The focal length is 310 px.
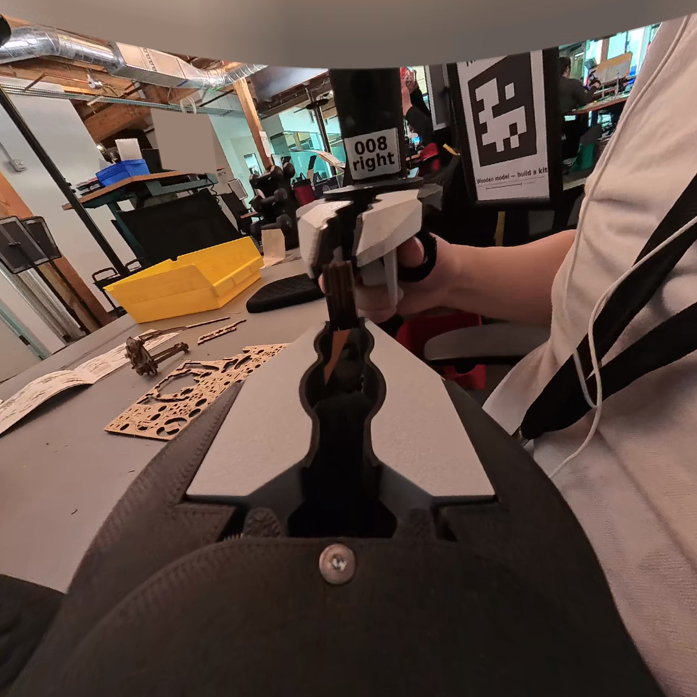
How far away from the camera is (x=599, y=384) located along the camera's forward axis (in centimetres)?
13.4

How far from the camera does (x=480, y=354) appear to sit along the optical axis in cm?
44.7

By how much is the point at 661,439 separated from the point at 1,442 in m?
0.65

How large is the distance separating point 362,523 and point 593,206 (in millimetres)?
230

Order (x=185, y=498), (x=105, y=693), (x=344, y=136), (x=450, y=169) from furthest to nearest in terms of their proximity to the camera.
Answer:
(x=450, y=169)
(x=344, y=136)
(x=185, y=498)
(x=105, y=693)

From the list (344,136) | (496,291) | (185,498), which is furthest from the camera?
(496,291)

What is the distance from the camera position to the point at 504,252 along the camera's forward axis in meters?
0.28

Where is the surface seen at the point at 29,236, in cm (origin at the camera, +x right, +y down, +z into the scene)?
(-223.3, -78.2, 214.6)

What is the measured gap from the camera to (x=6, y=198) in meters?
2.33

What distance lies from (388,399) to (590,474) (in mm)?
128

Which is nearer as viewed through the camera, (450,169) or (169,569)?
(169,569)

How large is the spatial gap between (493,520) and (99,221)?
6.40m

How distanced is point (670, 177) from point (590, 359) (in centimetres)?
8.6

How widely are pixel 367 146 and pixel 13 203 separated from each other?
3490mm

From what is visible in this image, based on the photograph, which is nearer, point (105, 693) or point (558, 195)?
point (105, 693)

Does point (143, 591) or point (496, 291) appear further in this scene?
point (496, 291)

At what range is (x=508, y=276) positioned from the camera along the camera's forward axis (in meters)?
0.27

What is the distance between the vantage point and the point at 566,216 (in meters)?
1.11

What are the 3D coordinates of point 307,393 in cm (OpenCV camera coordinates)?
(-1.2, 1.4, 9.4)

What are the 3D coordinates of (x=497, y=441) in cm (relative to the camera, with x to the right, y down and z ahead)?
(3.7, 2.3, 7.6)

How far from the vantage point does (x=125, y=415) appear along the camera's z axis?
0.35 metres

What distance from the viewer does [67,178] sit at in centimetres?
455.2

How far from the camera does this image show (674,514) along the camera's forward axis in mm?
110
